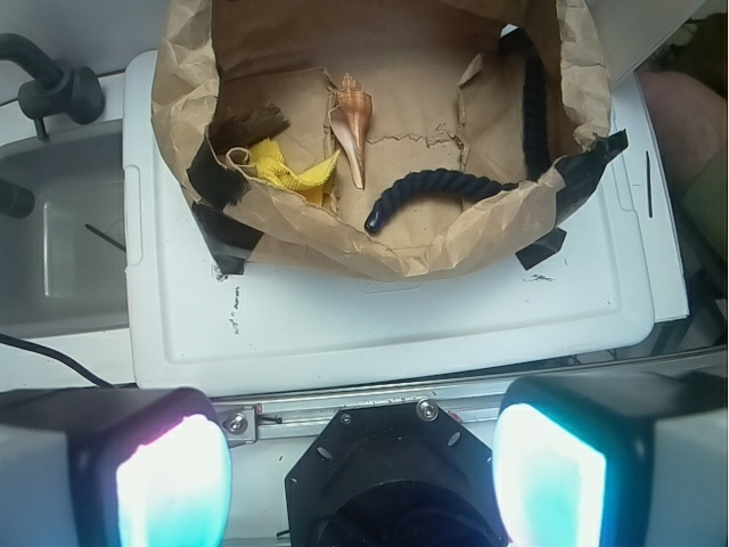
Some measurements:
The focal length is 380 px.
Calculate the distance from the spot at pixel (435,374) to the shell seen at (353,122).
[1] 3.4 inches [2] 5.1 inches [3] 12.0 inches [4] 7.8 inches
[4]
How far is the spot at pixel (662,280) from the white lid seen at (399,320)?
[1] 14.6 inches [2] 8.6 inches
[2]
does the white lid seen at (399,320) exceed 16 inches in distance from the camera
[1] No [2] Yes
[1]
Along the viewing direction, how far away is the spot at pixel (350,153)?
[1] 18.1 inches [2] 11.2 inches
[2]
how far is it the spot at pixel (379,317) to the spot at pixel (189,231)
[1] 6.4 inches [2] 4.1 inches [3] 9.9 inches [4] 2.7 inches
[1]
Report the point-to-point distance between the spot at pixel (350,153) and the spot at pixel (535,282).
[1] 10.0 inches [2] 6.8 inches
[2]
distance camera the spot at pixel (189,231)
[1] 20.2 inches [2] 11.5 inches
[2]
